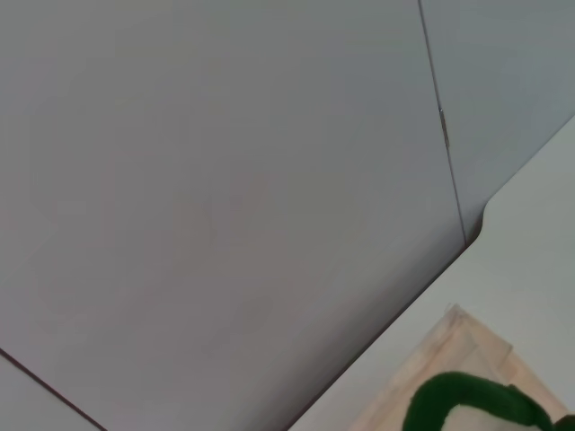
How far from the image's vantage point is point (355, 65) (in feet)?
1.407

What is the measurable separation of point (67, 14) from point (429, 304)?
41.3cm

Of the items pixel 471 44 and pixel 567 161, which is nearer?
pixel 471 44

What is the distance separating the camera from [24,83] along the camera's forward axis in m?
0.296

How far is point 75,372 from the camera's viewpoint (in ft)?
1.274

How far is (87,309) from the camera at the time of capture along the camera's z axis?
37.4 cm

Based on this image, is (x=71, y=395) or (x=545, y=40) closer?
(x=71, y=395)

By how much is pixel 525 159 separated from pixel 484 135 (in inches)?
3.71

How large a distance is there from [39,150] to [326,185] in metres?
0.231

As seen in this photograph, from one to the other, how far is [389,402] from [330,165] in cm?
21.6

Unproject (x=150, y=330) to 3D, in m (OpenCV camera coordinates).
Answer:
(-0.098, 0.085, 0.413)

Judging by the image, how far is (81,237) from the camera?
350mm

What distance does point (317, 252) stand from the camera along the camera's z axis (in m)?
0.490

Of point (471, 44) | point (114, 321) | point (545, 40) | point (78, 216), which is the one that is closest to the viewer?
point (78, 216)

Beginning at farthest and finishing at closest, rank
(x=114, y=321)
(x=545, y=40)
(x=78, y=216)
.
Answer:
(x=545, y=40) > (x=114, y=321) > (x=78, y=216)

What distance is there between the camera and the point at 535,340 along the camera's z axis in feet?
1.581

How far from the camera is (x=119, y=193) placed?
1.160 feet

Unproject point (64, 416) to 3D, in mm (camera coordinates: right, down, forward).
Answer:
(-156, 143, 398)

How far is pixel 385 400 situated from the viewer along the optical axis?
0.488 m

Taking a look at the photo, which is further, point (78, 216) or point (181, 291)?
point (181, 291)

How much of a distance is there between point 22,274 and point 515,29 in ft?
1.553

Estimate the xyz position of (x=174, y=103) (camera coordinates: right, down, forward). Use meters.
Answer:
(-0.069, -0.074, 0.353)

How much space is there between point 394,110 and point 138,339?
0.282 metres
